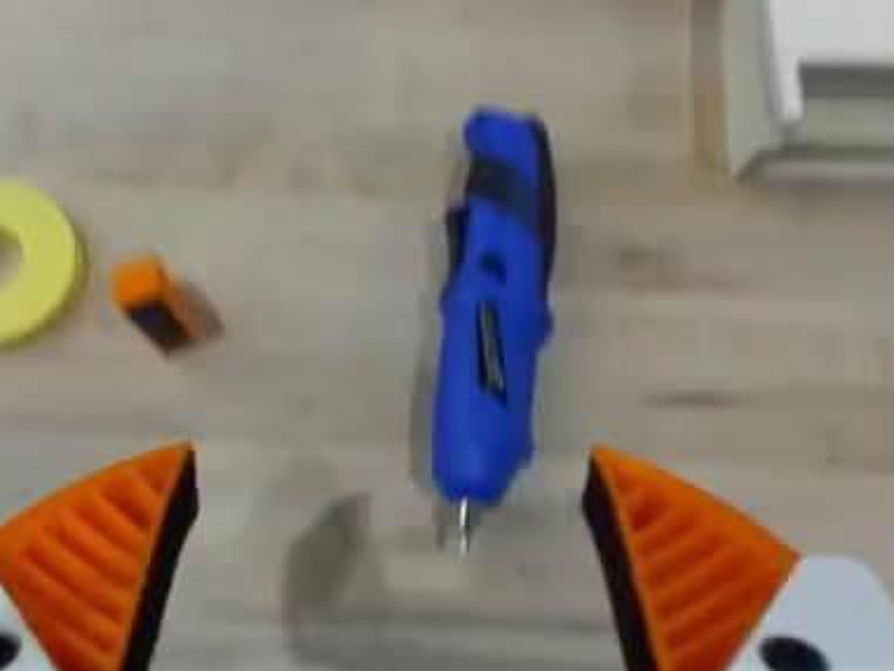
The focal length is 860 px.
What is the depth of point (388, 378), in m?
0.437
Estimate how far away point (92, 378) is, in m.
0.437
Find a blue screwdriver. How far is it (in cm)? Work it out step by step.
Pixel: (500, 221)
Opposite edges: (484, 509), (506, 113)
Size in pixels = √((506 - 484)² + (509 - 113)²) = 397 px
Physical size ≈ 19.7 cm
Depth = focal length · physical size / size in pixels = 860 · 19.7 / 397 = 42.7 cm
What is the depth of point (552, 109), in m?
0.466
